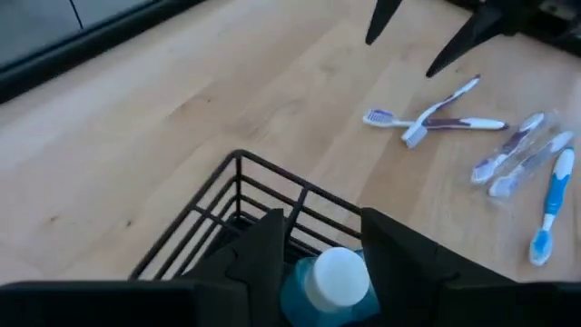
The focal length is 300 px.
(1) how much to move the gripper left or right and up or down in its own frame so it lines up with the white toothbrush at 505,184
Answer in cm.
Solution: right: 19.2 cm and down: 5.6 cm
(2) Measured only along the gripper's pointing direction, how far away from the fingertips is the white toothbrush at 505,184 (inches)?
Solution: ~6.3 in
